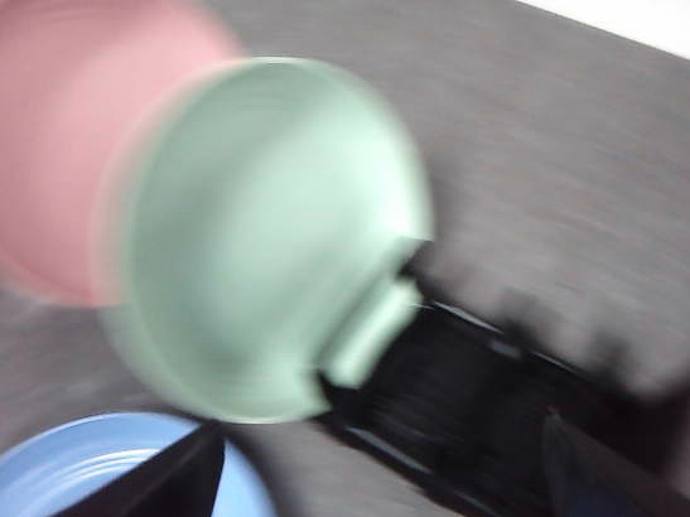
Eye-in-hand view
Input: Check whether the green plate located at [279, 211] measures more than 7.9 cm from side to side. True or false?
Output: True
